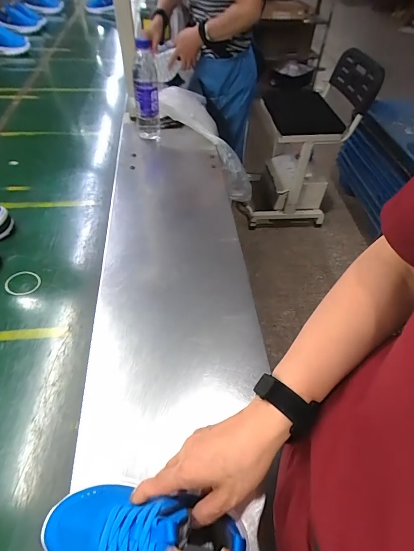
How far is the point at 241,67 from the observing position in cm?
109.1

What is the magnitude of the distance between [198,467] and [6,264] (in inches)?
21.48

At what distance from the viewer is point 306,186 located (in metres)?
1.586

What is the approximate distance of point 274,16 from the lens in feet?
6.050

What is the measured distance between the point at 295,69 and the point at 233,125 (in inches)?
64.92

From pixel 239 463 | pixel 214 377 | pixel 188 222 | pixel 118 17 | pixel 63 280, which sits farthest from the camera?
pixel 118 17

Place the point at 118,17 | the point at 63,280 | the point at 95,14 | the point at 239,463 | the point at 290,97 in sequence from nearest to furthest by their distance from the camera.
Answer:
the point at 239,463
the point at 63,280
the point at 118,17
the point at 290,97
the point at 95,14

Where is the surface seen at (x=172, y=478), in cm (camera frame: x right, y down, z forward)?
(-3.1, 18.1, 28.4)

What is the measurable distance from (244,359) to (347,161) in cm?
145.7

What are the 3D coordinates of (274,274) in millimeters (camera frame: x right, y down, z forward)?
(323, -3, 1524)

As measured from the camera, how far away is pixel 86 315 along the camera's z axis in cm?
54.7

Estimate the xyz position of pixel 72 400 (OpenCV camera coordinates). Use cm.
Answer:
(-19.2, 17.9, 45.5)

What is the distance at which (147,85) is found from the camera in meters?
0.772

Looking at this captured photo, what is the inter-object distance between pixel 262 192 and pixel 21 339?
4.732 feet

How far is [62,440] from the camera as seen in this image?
42.2 cm

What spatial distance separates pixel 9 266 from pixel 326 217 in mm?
1630

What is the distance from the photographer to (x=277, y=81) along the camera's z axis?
2.424 meters

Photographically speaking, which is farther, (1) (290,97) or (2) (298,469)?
(1) (290,97)

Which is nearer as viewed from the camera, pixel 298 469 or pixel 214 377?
pixel 298 469

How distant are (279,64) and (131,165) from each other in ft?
7.155

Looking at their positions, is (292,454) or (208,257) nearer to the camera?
(292,454)

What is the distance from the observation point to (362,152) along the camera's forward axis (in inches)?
59.09

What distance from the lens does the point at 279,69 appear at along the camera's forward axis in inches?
92.04
